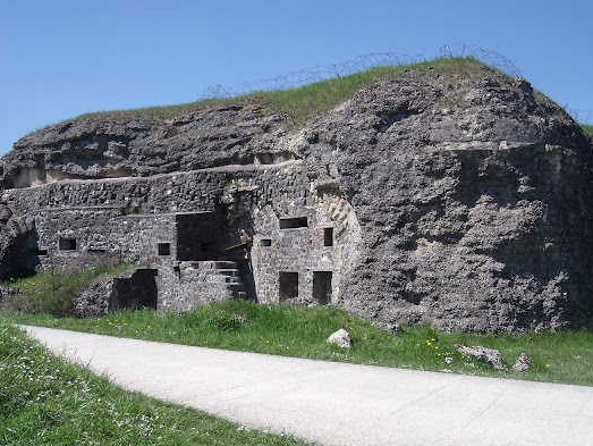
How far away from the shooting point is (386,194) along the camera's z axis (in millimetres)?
14312

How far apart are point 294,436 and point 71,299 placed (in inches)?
521

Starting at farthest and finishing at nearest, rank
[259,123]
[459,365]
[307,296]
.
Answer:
[259,123] > [307,296] > [459,365]

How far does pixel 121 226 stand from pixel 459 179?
9740mm

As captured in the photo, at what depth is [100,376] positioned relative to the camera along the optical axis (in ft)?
24.3

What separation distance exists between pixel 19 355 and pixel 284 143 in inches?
445

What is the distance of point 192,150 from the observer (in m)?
19.6

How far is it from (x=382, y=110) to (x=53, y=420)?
1070 cm

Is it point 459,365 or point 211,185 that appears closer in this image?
point 459,365

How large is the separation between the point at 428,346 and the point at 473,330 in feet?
7.27

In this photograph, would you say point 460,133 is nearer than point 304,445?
No

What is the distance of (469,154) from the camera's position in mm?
13671

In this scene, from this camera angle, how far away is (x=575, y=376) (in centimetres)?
940

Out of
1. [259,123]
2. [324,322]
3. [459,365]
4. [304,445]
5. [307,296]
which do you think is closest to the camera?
[304,445]

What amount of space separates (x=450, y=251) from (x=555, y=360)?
3164 millimetres

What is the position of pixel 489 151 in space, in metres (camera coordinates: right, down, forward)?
(3.71, -1.37, 13.62)

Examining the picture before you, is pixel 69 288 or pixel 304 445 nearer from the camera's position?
pixel 304 445

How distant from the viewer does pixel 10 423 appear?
545cm

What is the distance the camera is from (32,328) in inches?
519

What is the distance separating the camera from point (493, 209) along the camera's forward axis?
1359 centimetres

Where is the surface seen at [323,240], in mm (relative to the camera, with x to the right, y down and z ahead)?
(605, 377, 15828)

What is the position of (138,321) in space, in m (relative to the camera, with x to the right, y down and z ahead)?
(-3.14, 1.97, 14.34)

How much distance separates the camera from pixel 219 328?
41.9ft
